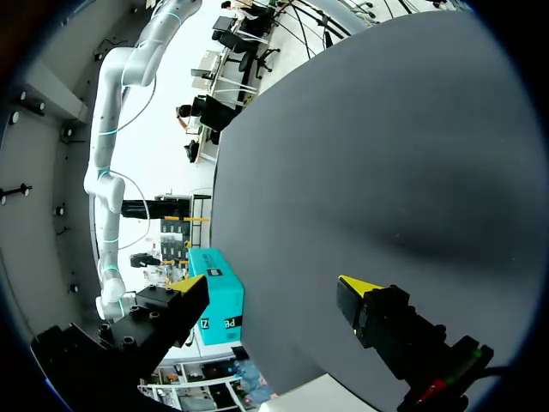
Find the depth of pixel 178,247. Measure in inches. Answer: 108.2 in.
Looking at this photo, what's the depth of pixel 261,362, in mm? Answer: 456 mm.
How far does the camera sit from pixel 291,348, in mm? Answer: 338 mm.
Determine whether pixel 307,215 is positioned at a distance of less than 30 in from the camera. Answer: Yes.
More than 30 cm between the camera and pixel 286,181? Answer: Yes.
